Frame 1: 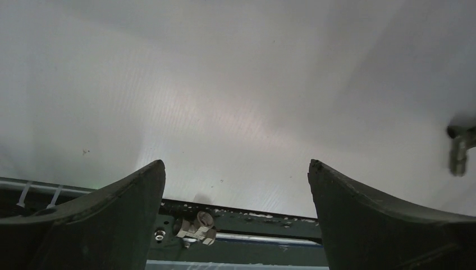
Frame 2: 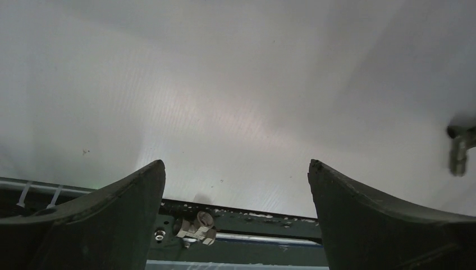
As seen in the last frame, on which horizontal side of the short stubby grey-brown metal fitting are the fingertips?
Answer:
left
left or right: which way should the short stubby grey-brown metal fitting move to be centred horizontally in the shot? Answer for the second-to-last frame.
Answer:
left
